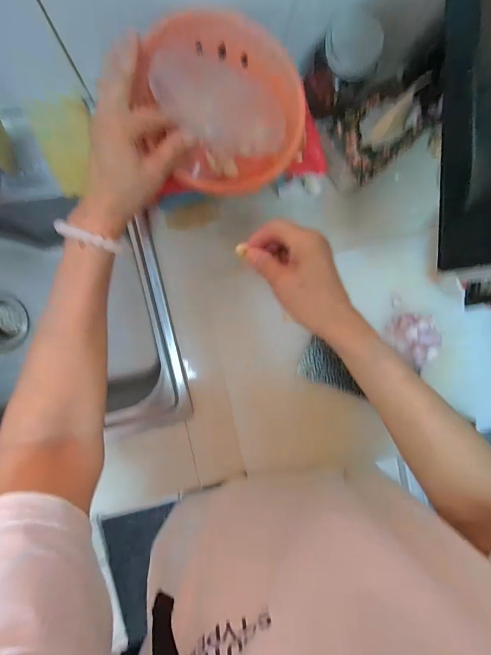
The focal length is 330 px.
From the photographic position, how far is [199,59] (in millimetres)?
366

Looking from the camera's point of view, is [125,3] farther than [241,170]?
Yes

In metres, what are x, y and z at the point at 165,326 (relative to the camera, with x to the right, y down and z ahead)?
(-0.112, -0.001, 0.460)

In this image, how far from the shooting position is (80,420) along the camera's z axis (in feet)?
0.884

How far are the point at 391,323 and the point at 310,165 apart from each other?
25.6 cm

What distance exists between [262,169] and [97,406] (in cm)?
33.2

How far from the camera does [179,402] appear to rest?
1.544 feet

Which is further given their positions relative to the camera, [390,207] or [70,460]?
[390,207]

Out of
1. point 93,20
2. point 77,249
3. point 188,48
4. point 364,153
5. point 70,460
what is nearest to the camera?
point 70,460

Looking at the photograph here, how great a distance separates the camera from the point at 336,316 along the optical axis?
0.889 feet

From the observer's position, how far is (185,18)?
34.3 centimetres

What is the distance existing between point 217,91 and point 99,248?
250mm

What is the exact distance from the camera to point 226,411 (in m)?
0.478

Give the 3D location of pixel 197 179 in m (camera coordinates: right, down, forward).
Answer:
(-0.058, -0.176, 0.390)

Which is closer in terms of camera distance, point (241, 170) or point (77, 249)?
point (77, 249)

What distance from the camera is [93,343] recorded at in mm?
289

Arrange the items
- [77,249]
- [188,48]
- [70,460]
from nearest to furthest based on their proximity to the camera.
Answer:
[70,460]
[77,249]
[188,48]

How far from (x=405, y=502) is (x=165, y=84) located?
0.514 metres

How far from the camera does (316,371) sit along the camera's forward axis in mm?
479

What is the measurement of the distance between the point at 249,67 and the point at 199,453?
49.8 centimetres

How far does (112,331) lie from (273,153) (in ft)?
1.360

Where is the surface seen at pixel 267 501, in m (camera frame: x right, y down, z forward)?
(0.026, 0.208, 0.394)

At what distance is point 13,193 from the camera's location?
0.444 m
